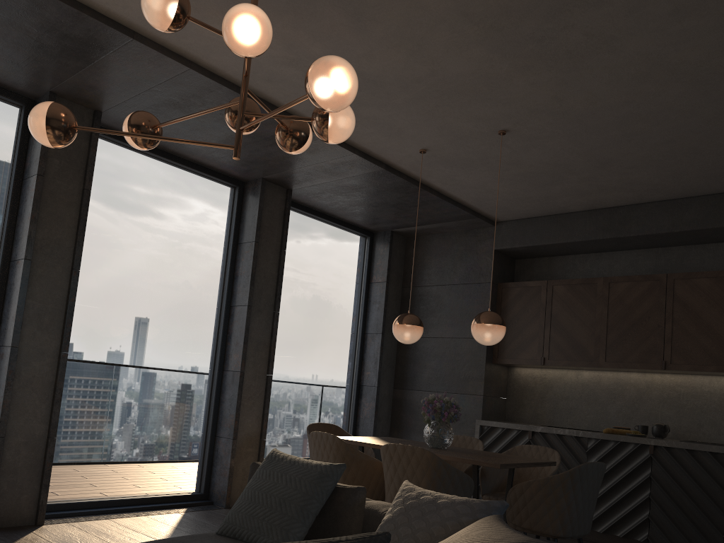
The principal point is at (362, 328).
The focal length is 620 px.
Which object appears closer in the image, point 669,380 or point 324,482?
point 324,482

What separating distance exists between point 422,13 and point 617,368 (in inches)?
150

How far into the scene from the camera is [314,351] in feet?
22.0

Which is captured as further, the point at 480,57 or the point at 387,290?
the point at 387,290

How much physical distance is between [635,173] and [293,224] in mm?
3258

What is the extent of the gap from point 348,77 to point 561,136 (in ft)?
9.14

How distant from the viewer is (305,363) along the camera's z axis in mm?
6592

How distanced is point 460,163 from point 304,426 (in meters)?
3.13

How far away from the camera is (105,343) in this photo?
4.97 meters

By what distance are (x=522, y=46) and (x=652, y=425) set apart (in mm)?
3675

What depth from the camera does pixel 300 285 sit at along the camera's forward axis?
6547 millimetres

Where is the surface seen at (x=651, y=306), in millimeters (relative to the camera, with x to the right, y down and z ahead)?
(2611, -201, 5632)

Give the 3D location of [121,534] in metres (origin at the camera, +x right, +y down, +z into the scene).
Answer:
(-1.64, 1.41, 4.27)

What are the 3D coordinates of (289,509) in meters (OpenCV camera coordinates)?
(-0.32, 0.80, 2.75)

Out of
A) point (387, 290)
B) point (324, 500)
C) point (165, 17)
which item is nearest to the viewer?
point (165, 17)

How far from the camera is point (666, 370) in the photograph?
552 cm

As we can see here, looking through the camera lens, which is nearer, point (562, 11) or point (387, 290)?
point (562, 11)

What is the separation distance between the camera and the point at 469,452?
431 centimetres

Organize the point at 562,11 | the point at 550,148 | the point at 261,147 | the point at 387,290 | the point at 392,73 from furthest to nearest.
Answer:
the point at 387,290 > the point at 261,147 > the point at 550,148 > the point at 392,73 > the point at 562,11

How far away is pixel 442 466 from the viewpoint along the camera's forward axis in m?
3.53

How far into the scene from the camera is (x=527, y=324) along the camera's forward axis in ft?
21.1

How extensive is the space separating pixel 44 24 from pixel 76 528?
3209 millimetres

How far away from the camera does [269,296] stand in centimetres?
588
